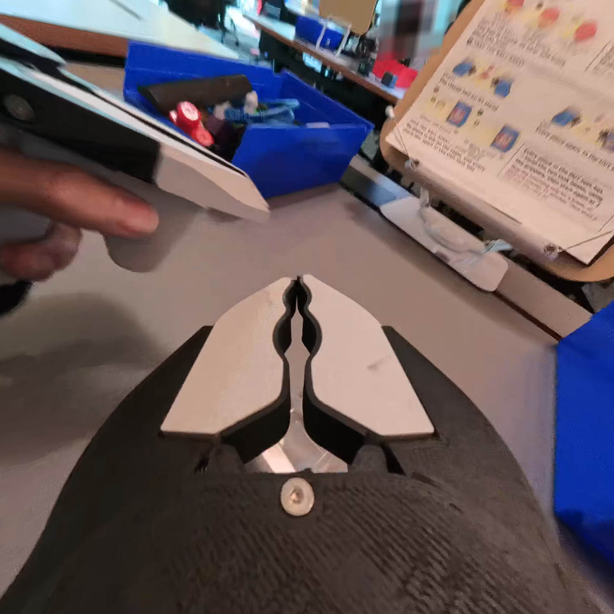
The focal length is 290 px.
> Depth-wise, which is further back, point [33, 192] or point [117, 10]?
Point [117, 10].
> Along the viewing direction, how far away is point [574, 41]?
32.4 centimetres.
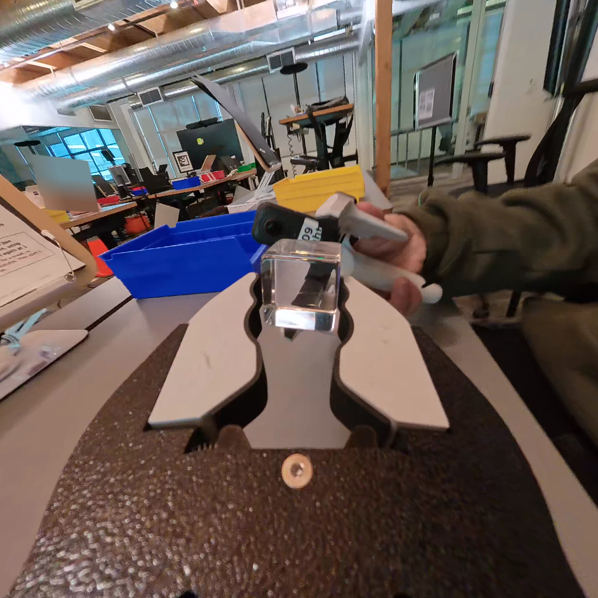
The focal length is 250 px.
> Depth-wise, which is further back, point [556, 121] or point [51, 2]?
Point [51, 2].
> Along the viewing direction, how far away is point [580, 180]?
28.3 centimetres.
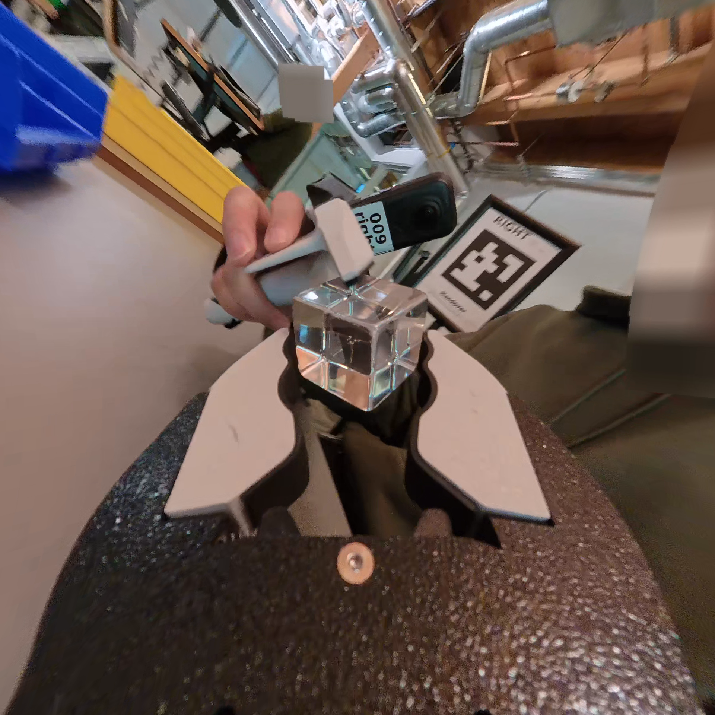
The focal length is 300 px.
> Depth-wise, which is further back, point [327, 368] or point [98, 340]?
Point [98, 340].
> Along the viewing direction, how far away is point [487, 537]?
6.1 centimetres.
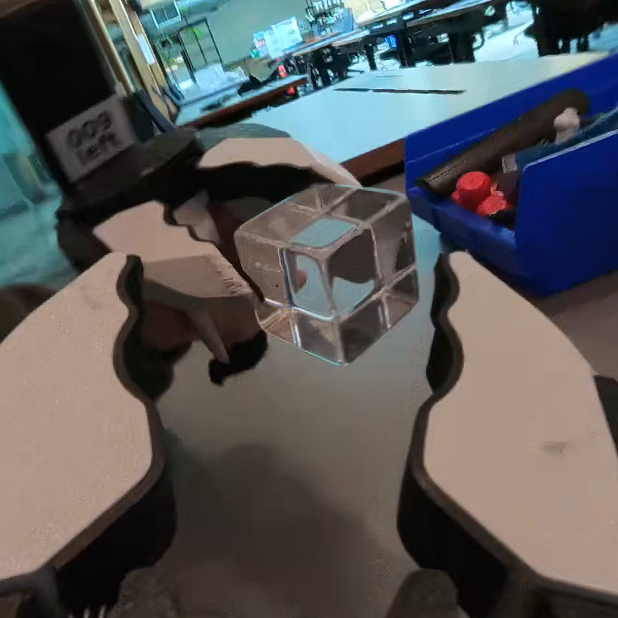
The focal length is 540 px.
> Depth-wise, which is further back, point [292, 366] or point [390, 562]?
Point [292, 366].
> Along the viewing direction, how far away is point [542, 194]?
35.1 centimetres.
